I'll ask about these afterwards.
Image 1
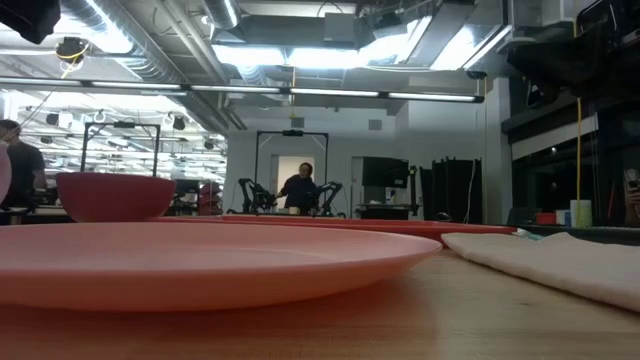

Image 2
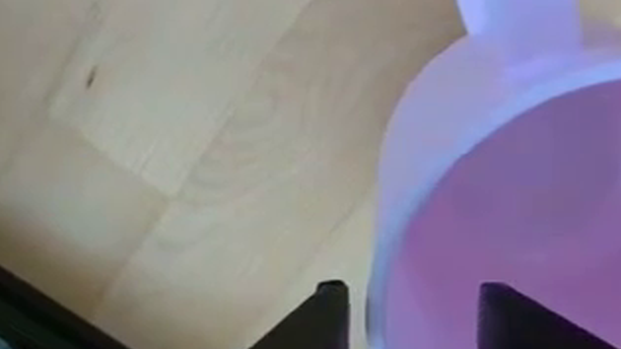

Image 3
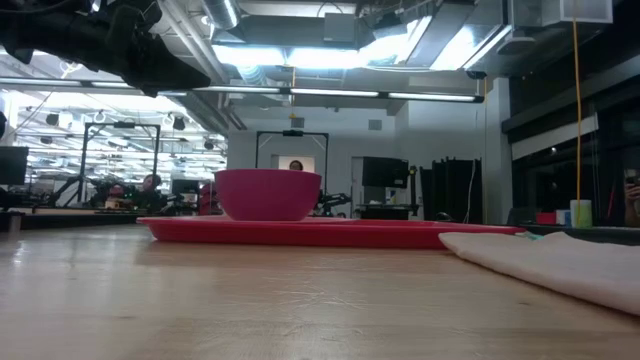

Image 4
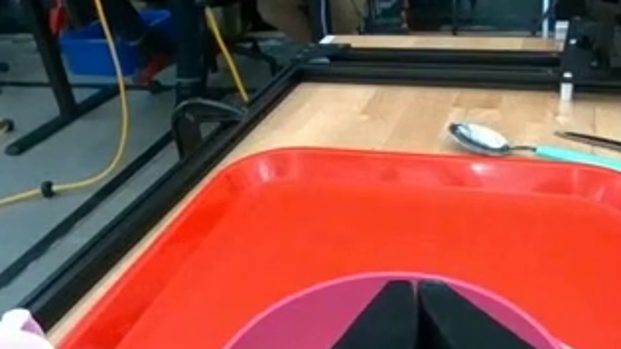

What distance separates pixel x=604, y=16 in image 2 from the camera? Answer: It's roughly 18.2 cm from the lens.
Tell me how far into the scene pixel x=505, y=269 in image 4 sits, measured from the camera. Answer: 42.8 cm from the camera.
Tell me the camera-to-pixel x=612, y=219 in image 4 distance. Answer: Maybe 46.7 cm.
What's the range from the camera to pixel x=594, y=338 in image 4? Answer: Roughly 36.4 cm from the viewpoint.
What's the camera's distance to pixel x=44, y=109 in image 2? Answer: I'd say 20.3 cm.
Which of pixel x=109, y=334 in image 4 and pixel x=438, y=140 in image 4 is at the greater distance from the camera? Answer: Pixel x=438, y=140 in image 4, I'd say.
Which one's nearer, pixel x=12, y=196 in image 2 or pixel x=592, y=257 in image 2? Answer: Pixel x=592, y=257 in image 2, it seems.
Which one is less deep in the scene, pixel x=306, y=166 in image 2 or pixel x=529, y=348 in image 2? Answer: Pixel x=529, y=348 in image 2 is in front.
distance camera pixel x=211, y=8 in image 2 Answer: It's about 18.9 cm away.
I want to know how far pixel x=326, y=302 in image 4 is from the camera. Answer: The camera is 30.4 cm from pixel x=326, y=302 in image 4.
